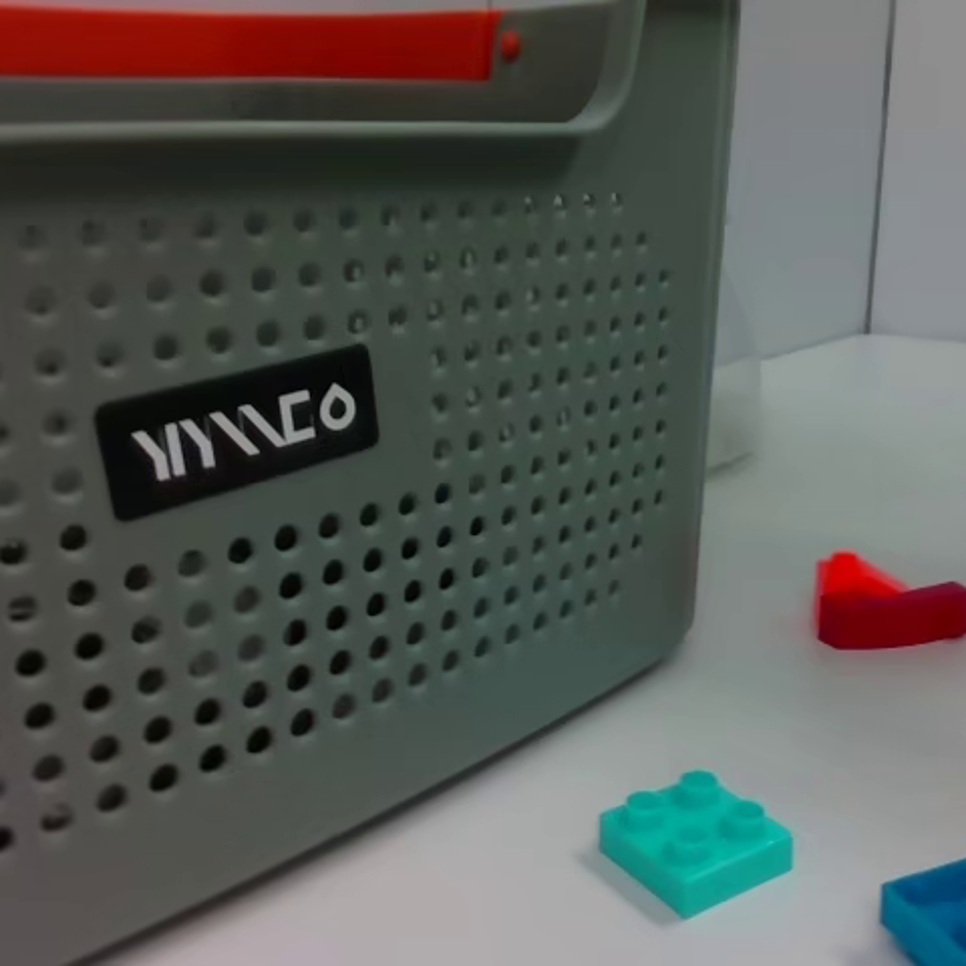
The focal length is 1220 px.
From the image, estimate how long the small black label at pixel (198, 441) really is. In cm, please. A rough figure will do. About 6 cm, I think.
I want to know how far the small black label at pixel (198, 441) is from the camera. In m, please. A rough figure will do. Close to 0.23 m.
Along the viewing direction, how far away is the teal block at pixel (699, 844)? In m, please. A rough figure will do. Roughly 0.27 m from the viewpoint.
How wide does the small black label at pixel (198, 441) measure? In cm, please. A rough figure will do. 2 cm
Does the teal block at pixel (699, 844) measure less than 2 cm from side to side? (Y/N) N.
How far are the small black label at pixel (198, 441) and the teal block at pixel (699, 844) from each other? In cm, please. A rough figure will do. Around 14 cm.
